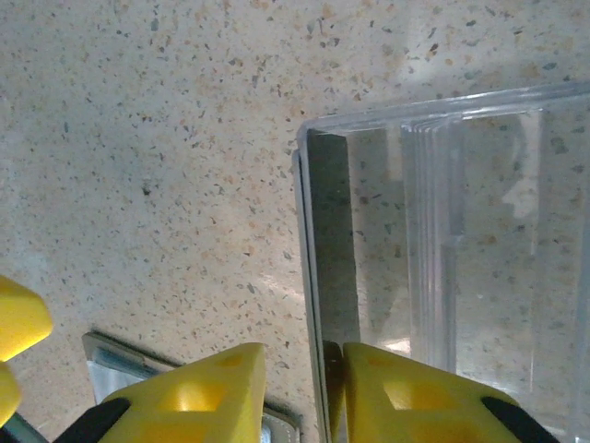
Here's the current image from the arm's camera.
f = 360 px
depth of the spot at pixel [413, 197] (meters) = 0.118
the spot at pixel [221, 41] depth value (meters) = 0.136
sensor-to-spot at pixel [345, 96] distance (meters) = 0.120
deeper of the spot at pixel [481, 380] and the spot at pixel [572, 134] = spot at pixel [481, 380]
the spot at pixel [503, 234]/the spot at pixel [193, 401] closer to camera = spot at pixel [193, 401]
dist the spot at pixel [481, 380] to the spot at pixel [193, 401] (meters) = 0.100
